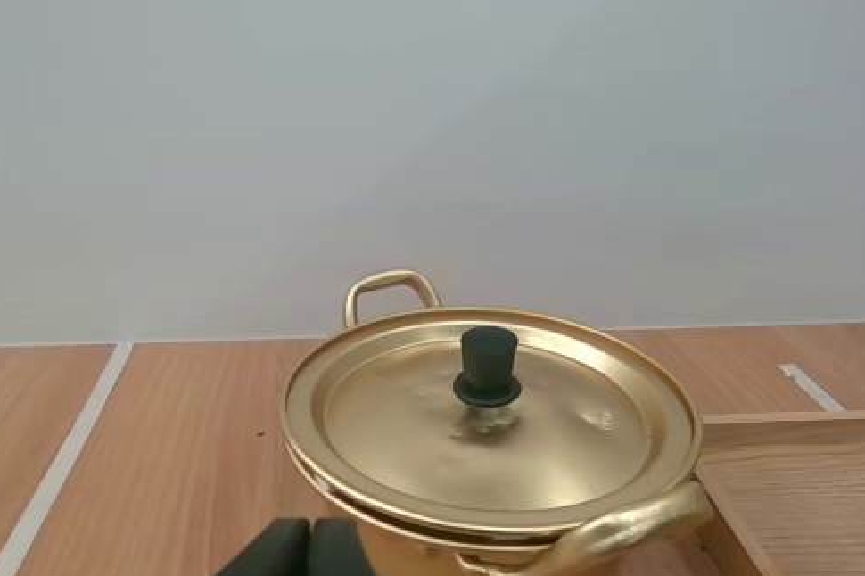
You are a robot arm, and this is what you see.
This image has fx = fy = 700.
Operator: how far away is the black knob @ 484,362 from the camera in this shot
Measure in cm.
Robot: About 27.1cm.
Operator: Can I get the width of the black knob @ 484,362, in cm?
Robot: About 2.0cm.
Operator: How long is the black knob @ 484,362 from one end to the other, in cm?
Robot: About 3.2cm.
